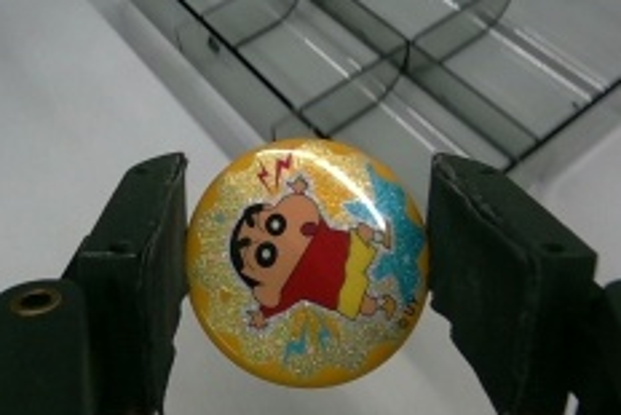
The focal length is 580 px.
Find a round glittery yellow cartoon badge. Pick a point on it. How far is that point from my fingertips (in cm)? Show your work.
Where the fingertips would meet: pixel (302, 194), depth: about 11.2 cm
Round glittery yellow cartoon badge: pixel (306, 239), depth: about 8.7 cm
Forward = object depth - fingertip depth = 8.7 - 11.2 = -2.5 cm
Right of the fingertips: about -0.1 cm
Down from the fingertips: about 0.5 cm
Total distance = sqrt(forward^2 + right^2 + down^2) = sqrt((-2.5)^2 + (-0.1)^2 + 0.5^2) = 2.6 cm
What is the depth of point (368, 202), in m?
0.089
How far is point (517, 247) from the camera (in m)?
0.069
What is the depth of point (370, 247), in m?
0.086
